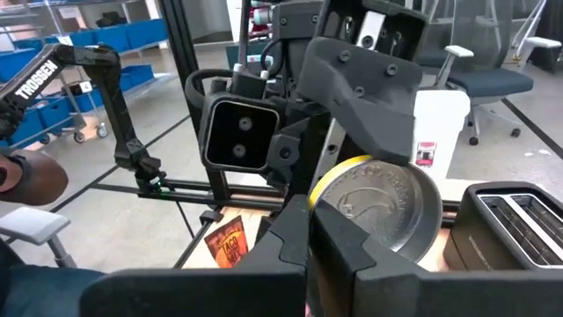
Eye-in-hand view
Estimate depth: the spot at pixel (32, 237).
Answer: The camera is 76.1 cm from the spot at pixel (32, 237).
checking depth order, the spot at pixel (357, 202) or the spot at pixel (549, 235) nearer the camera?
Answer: Should be the spot at pixel (357, 202).
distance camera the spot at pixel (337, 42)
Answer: About 13.1 cm.
